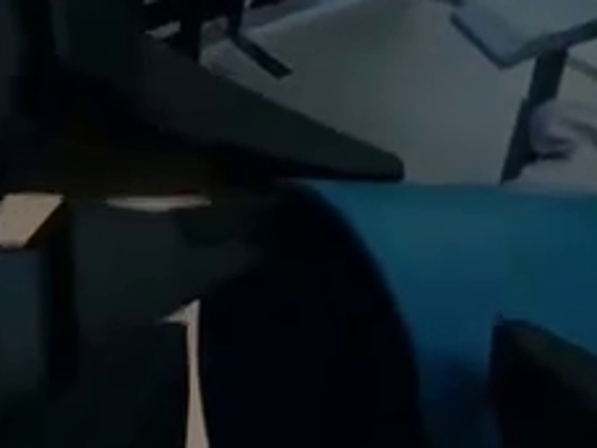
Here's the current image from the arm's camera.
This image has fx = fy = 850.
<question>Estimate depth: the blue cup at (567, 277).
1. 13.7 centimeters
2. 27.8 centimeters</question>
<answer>1.</answer>
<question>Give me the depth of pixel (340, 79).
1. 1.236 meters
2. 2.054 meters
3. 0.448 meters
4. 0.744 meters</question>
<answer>2.</answer>
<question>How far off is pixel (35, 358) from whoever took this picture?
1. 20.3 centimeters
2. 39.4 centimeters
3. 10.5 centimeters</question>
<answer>3.</answer>
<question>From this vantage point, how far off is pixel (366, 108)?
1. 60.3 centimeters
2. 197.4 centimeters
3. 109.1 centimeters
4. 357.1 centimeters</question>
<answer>2.</answer>
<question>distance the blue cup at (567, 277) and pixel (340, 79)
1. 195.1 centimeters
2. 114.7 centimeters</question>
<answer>1.</answer>
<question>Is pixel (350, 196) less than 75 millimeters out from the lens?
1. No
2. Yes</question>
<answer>1.</answer>
